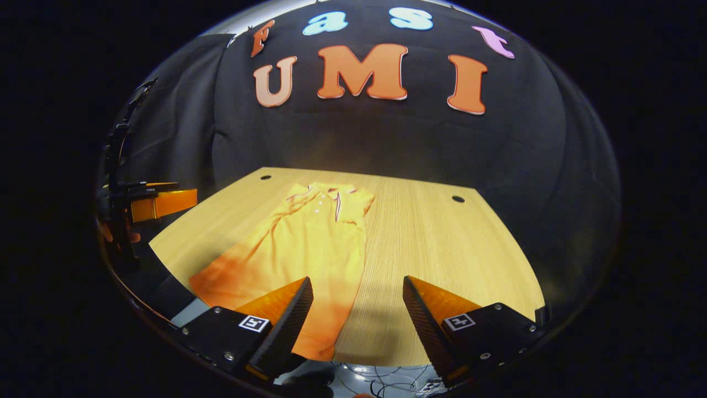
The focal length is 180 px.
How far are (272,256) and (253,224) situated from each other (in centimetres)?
15.6

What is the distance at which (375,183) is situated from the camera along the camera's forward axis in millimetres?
668

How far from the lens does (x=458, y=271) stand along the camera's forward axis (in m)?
0.28

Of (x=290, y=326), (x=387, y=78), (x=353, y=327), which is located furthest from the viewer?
(x=387, y=78)

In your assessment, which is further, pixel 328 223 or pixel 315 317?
pixel 328 223

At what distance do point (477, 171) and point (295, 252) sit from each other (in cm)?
72.9

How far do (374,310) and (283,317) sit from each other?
0.19 meters

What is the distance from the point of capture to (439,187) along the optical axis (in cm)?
65.6

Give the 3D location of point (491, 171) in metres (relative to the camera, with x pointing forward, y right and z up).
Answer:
(0.568, 0.573, 0.154)

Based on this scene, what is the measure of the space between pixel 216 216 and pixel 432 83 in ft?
2.80

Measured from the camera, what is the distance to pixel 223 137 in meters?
0.67

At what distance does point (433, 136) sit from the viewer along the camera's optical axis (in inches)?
22.39

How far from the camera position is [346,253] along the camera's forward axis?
330 mm

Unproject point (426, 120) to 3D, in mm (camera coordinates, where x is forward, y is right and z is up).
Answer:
(534, 260, 340)

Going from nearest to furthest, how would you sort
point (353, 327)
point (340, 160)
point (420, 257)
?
point (353, 327) → point (420, 257) → point (340, 160)

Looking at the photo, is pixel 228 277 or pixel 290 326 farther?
pixel 228 277

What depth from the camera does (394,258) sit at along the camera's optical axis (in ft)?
1.08

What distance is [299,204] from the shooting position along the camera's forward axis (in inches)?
19.77

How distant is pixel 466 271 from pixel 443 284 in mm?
68

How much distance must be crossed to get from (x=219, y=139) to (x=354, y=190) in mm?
782

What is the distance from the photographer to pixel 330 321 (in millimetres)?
196

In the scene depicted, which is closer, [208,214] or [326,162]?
[208,214]

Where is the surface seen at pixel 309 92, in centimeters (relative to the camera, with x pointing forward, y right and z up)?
(56.2, -18.0, 50.6)
